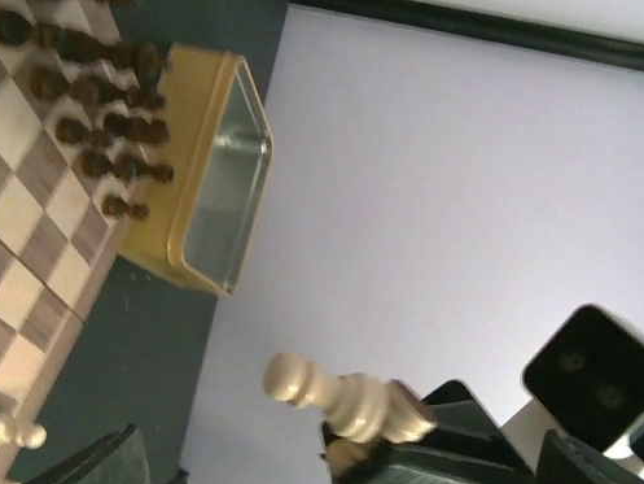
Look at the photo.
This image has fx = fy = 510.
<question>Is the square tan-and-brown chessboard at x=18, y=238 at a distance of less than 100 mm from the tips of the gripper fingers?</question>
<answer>no</answer>
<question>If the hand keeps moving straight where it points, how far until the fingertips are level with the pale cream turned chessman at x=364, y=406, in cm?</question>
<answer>1.9 cm</answer>
